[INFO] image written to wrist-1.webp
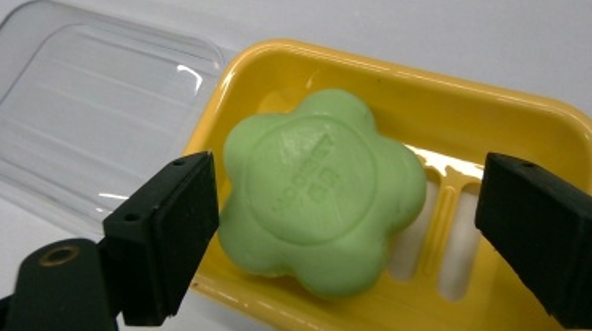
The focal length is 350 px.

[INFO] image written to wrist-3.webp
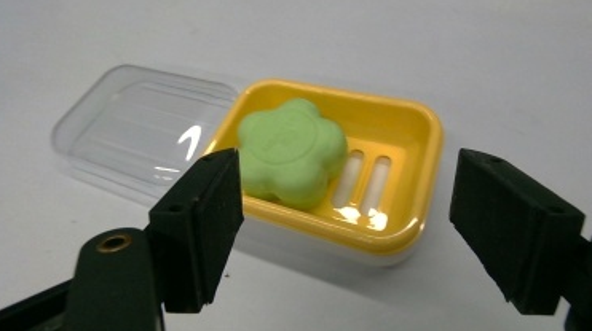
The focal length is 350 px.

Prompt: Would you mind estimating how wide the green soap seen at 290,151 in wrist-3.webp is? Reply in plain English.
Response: The breadth of the green soap seen at 290,151 in wrist-3.webp is about 62mm.

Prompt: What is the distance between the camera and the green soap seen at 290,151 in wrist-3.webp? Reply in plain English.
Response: The camera sees the green soap seen at 290,151 in wrist-3.webp at a depth of 184mm.

